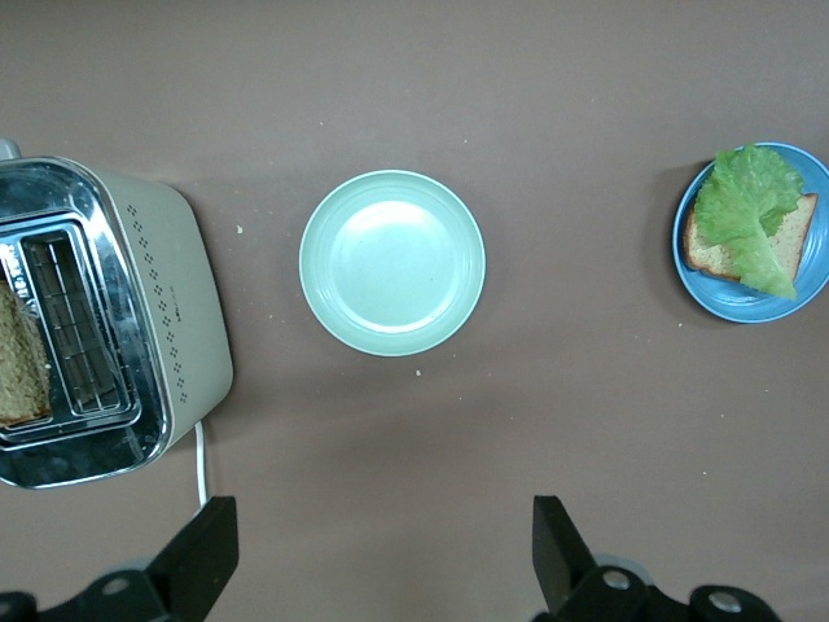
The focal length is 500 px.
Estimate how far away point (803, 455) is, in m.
0.618
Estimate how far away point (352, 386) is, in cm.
57.9
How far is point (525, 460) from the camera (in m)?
0.602
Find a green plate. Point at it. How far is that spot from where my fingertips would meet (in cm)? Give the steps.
Where the fingertips would meet: pixel (387, 506), depth ~ 16.4 cm
Green plate: pixel (390, 262), depth ~ 55.5 cm
Forward = object depth - fingertip depth = 55.5 - 16.4 = 39.1 cm
Right of the fingertips ~ -2.1 cm
Down from the fingertips ~ -12.2 cm
Straight-line distance = sqrt(forward**2 + right**2 + down**2) = sqrt(39.1**2 + (-2.1)**2 + (-12.2)**2) = 41.0 cm
